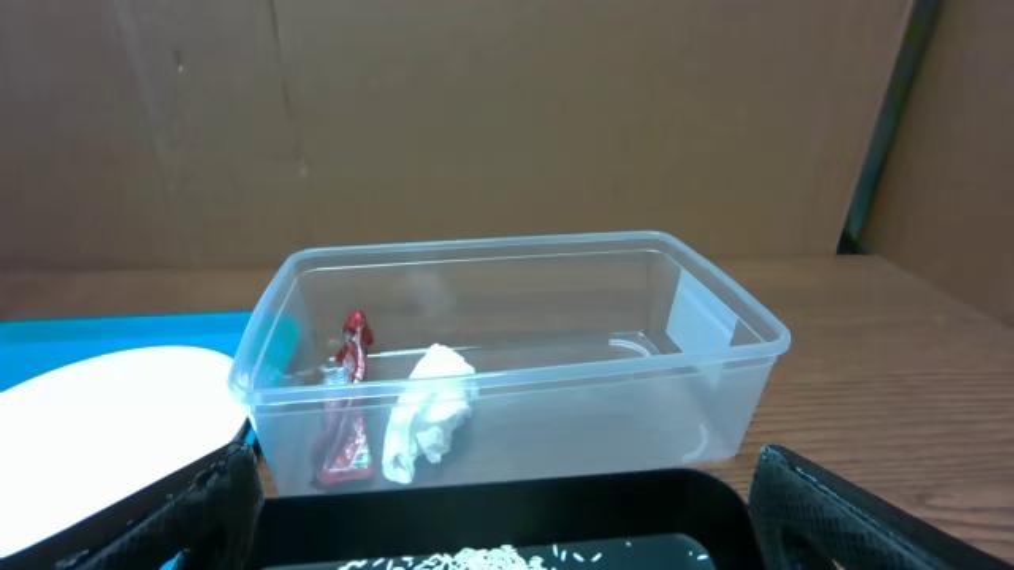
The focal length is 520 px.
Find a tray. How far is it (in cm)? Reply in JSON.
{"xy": [525, 494], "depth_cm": 27.1}
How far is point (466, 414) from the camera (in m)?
0.284
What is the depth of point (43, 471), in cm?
32.4
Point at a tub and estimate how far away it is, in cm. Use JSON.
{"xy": [697, 317], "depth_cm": 39.8}
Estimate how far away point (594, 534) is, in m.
0.284
